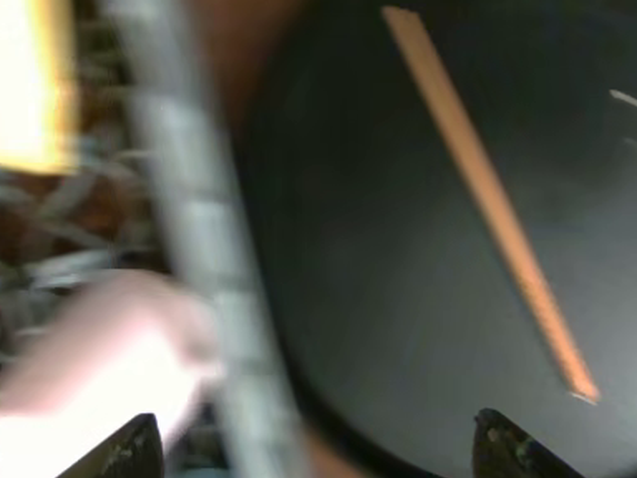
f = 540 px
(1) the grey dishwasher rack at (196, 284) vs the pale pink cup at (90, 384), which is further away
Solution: The grey dishwasher rack
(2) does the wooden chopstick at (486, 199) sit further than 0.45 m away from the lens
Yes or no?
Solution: No
